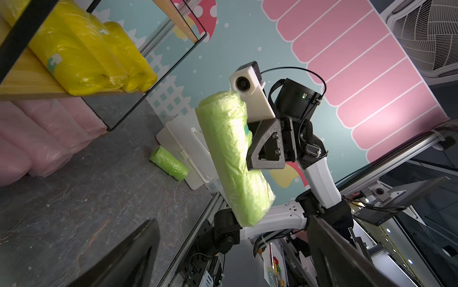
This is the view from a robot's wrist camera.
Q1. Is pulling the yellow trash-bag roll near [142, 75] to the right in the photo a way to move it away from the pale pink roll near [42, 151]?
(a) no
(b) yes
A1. (b) yes

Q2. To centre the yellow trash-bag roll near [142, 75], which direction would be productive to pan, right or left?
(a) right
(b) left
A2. (b) left

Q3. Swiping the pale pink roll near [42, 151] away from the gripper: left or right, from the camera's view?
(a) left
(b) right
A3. (a) left

